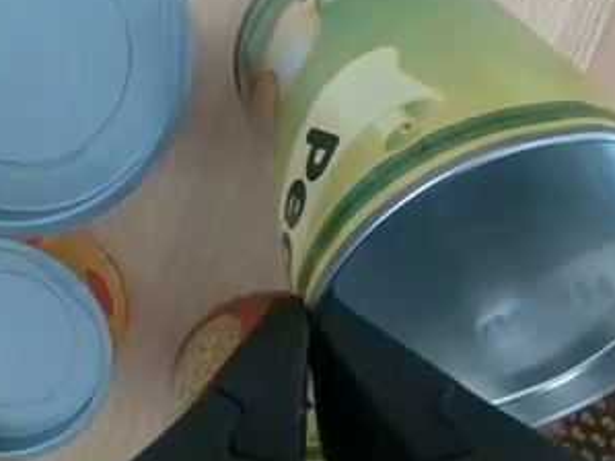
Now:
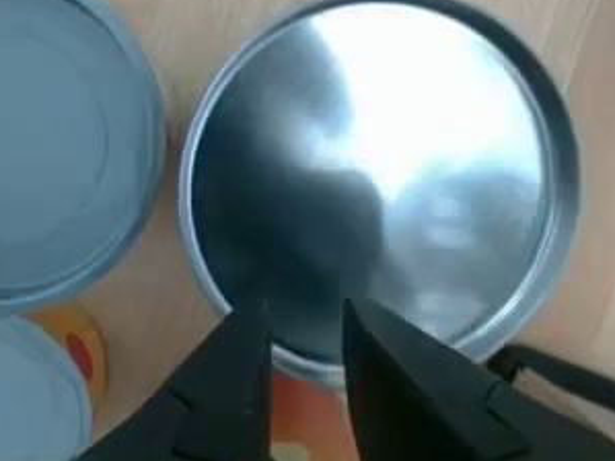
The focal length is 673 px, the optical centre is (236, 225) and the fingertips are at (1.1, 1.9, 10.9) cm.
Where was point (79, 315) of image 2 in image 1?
[96, 247]
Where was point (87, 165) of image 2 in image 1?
[108, 82]
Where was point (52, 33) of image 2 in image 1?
out of view
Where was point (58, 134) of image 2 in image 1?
[79, 50]
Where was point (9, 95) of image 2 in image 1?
[28, 7]
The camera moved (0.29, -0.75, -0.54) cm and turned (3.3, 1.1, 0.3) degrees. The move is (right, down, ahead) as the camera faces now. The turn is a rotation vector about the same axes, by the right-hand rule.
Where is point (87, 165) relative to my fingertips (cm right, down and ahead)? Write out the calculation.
Match in image 1: (108, 82)
Lens distortion: small
With the camera's turn undone = (108, 82) rotated by (-3.3, -1.1, -0.3) degrees = (95, 122)
Disparity in y = 122 - 165 = -43 px
Pixels from centre = 122 - 225 = -103 px
Depth = (focal length * move down - pixels from centre * move ahead) / disparity = (673 * (-0.75) - (-103) * (-0.54)) / (-43) = (-504.75 - 55.62) / (-43) = -560.37 / (-43) = 13.0 cm
Right of the camera = (x - centre x) * depth / focal length = (87 - 236) * 13.0 / 673 = -2.9 cm
Down from the camera = (y - centre y) * depth / focal length = (165 - 225) * 13.0 / 673 = -1.2 cm
From the fingertips = (right, down, depth) - fingertips = (-2.9, -1.2, 13.0) - (1.1, 1.9, 10.9) = (-4.0, -3.1, 2.1) cm
Would the fingertips close on that exact spot? no
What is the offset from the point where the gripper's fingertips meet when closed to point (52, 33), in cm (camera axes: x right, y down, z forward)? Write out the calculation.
Match in image 1: out of view, so can't triangulate
Estimated depth: about 12.2 cm
Right of the camera = (x - centre x) * depth / focal length = (52 - 236) * 12.2 / 673 = -3.3 cm
Down from the camera = (y - centre y) * depth / focal length = (33 - 225) * 12.2 / 673 = -3.5 cm
From the fingertips = (right, down, depth) - fingertips = (-3.3, -3.5, 12.2) - (1.1, 1.9, 10.9) = (-4.4, -5.4, 1.3) cm
Would the fingertips close on that exact spot? no
